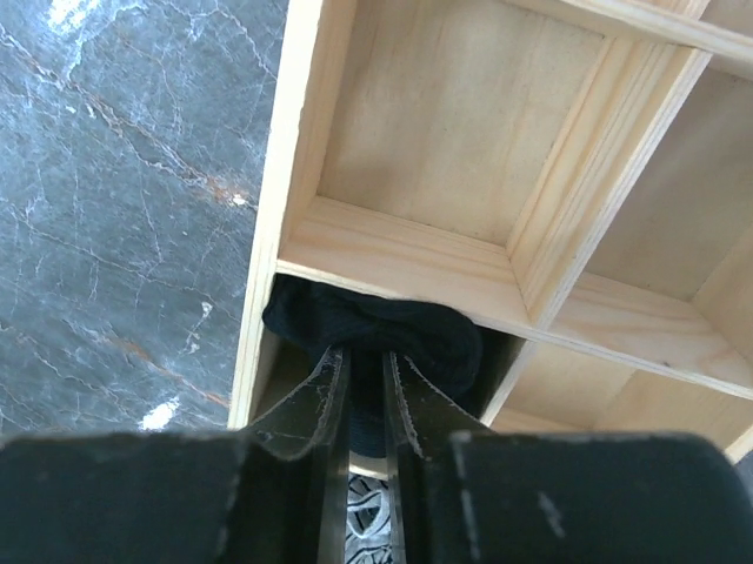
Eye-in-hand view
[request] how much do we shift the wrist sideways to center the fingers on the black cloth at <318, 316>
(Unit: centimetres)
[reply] Left 1.4 centimetres
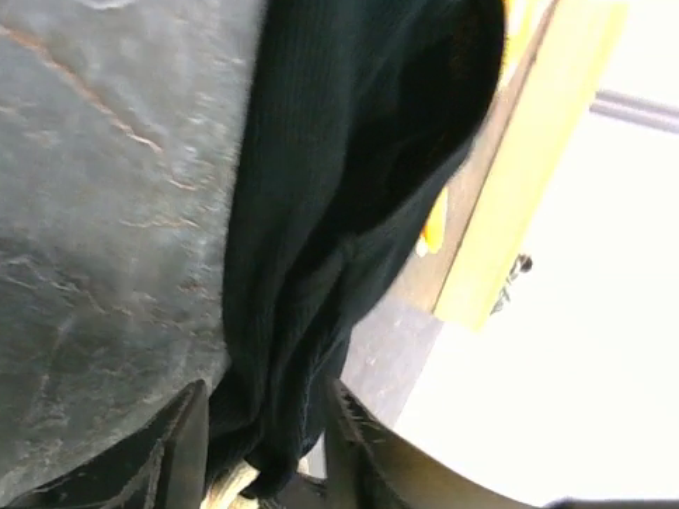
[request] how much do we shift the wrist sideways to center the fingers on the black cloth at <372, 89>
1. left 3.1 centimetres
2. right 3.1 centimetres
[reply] 2
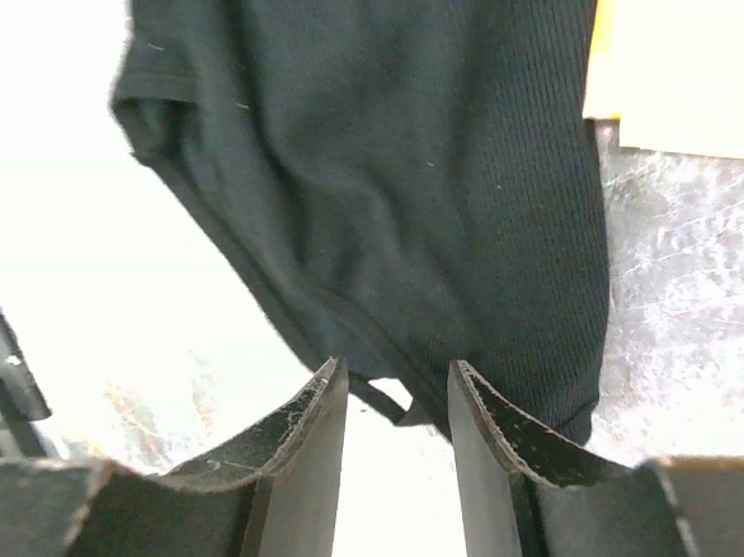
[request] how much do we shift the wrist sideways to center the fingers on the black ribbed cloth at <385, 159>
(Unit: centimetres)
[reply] Left 0.3 centimetres
